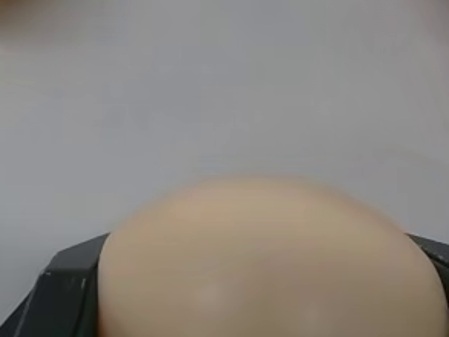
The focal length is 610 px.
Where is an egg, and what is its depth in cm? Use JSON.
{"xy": [273, 317], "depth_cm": 6.7}
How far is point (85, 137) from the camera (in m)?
0.110
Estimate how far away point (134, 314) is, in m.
0.072
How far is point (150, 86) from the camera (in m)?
0.117
